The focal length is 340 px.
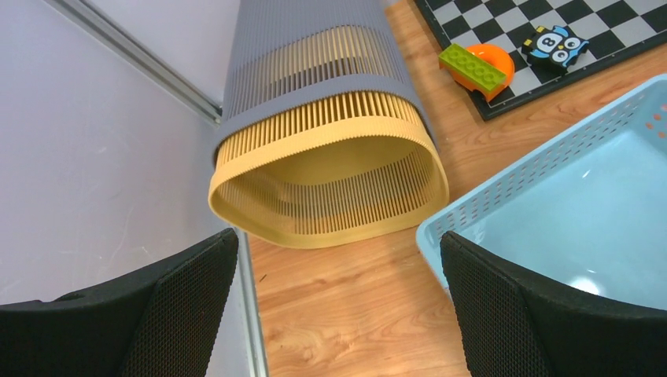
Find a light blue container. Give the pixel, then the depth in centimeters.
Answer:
(590, 204), 37.9 centimeters

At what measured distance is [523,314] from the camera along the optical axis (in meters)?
0.08

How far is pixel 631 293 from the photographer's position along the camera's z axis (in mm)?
343

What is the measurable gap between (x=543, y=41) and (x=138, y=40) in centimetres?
62.8

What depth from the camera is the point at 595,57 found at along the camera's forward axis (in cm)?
44.5

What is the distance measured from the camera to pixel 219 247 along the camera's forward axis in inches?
4.92

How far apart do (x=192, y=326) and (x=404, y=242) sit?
400 millimetres

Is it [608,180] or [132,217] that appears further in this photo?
[132,217]

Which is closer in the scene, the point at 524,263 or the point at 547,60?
the point at 524,263

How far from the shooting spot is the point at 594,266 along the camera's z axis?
14.19 inches

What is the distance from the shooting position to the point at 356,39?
344mm

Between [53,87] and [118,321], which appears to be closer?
[118,321]

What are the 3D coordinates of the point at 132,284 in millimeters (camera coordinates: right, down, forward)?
(-51, 23, 83)

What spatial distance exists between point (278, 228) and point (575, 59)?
462 millimetres

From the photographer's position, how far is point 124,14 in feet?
1.72

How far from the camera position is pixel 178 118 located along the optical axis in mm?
626

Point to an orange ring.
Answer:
(506, 64)

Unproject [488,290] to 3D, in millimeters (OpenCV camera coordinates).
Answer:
(44, 29, 101)

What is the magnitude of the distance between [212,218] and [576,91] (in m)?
0.60
